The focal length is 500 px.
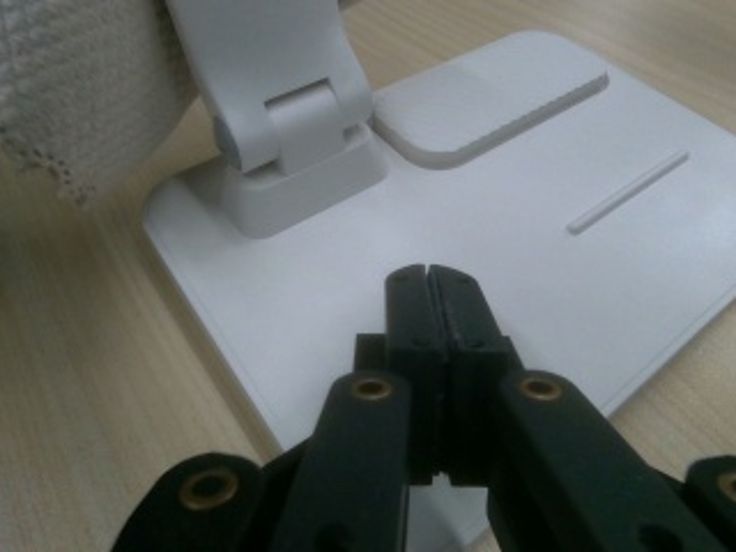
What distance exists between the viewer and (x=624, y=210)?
0.140 meters

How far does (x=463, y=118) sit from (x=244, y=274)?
8.5 cm

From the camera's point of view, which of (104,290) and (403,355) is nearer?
(403,355)

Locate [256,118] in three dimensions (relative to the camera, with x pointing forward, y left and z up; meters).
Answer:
(0.116, 0.026, 0.036)

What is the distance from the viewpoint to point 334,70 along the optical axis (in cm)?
12.3

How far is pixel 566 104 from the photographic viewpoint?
0.546 ft

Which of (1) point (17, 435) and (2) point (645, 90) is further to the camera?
(2) point (645, 90)

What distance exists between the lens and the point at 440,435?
0.077 meters

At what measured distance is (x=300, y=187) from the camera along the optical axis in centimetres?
13.1

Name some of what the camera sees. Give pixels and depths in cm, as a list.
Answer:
- cloth [42,79]: 10.0 cm
- hinge [297,132]: 12.2 cm

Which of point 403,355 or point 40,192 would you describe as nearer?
point 403,355

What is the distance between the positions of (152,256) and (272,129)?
6.0cm

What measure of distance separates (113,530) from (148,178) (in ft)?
0.371

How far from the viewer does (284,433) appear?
3.79 inches

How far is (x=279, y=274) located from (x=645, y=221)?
0.101m

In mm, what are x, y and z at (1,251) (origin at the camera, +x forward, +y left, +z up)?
(154, 111, 7)

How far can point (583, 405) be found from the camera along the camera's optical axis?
0.210 feet

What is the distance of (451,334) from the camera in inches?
3.10
